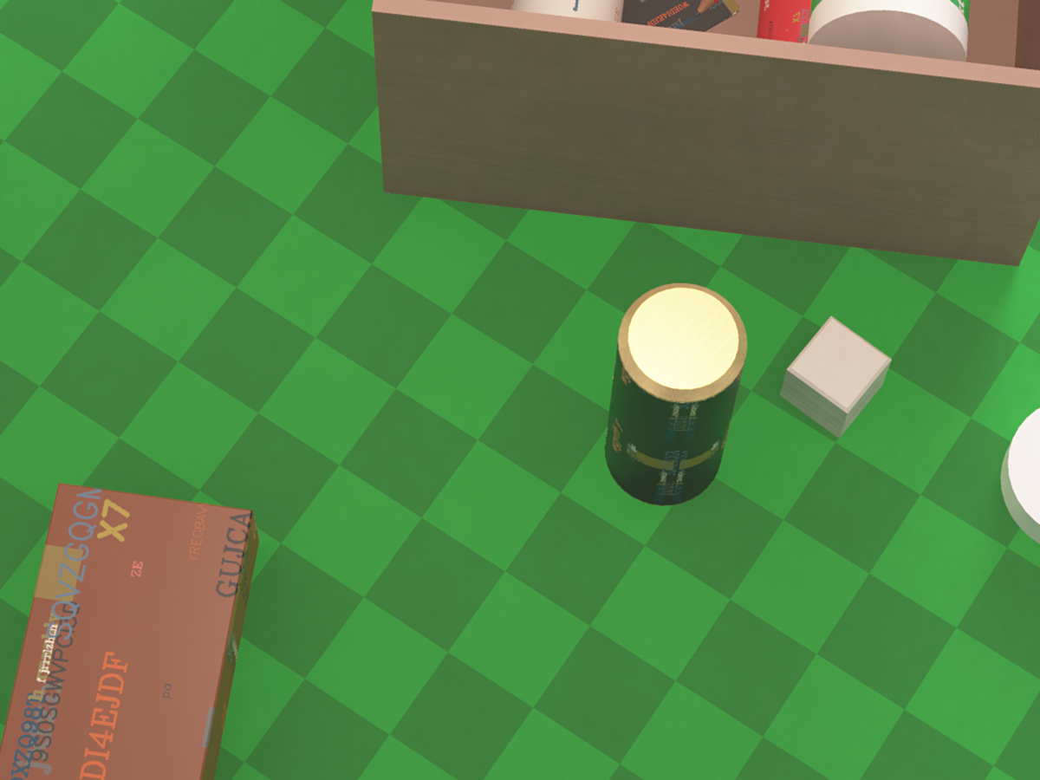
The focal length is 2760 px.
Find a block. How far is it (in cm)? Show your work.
Position in the image: (835, 377)
Endpoints: (806, 415), (862, 338)
Span in the image = sqrt((862 - 806)^2 + (415 - 338)^2) = 95 px
Actual span: about 4.4 cm
Distance = focal length * actual span / span in the image = 2760 * 4.4 / 95 = 127.8 cm
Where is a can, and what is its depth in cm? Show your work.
Position in the image: (673, 393)
Endpoints: (612, 387), (734, 402)
Span in the image = sqrt((734 - 612)^2 + (402 - 387)^2) = 123 px
Actual span: about 5.2 cm
Distance = focal length * actual span / span in the image = 2760 * 5.2 / 123 = 116.7 cm
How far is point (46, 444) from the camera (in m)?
1.25
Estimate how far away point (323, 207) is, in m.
1.30
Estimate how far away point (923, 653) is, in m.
1.22
